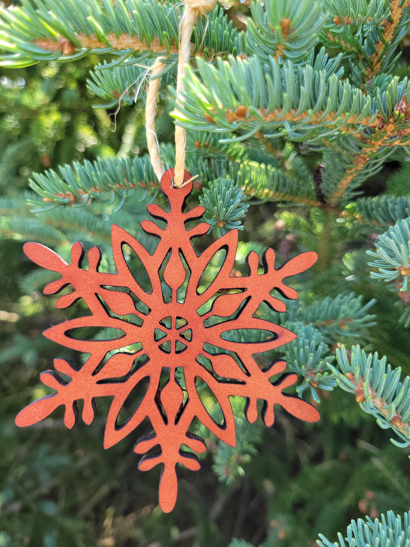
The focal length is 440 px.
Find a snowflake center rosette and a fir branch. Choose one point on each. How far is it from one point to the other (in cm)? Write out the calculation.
Snowflake center rosette: at (169, 338), depth: about 14.8 cm
Fir branch: at (271, 99), depth: about 10.4 cm
Gap across the image: about 6.9 cm
Depth gap = 14.8 - 10.4 = 4.4 cm
Straight-line distance = sqrt(gap across the image^2 + depth gap^2) = sqrt(6.9^2 + 4.4^2) = 8.2 cm
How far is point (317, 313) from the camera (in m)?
0.167
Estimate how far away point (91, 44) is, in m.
0.115
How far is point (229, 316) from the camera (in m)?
0.150
